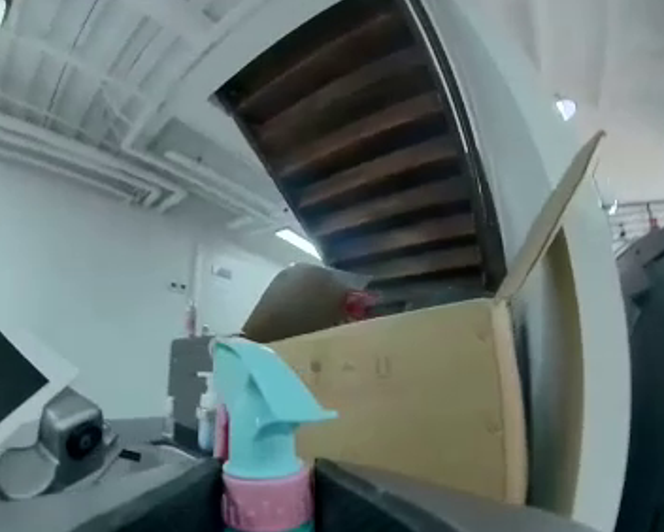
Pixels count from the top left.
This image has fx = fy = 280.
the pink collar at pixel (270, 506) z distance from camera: 7.4 cm
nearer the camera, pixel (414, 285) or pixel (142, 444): pixel (142, 444)
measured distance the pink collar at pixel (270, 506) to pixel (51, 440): 8.9 cm
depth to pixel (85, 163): 172.0 cm
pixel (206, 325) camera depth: 270.0 cm
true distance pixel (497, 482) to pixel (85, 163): 278.6 cm
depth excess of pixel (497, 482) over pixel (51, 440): 24.0 cm
